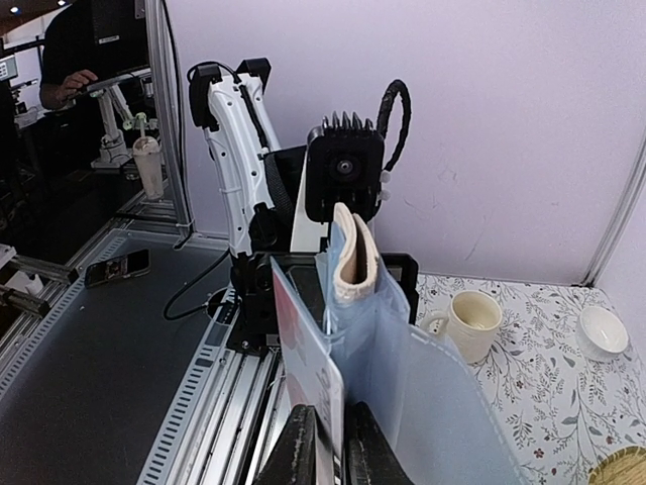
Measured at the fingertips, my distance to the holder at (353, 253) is 5.0 centimeters.
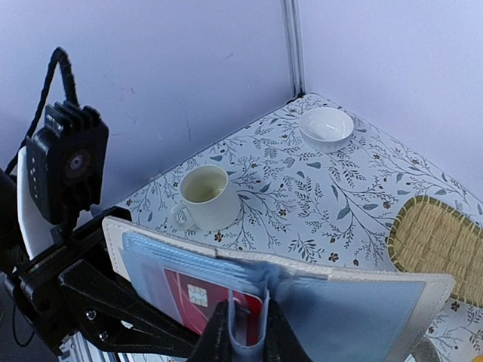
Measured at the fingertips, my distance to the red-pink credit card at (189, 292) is 2.4 centimeters.
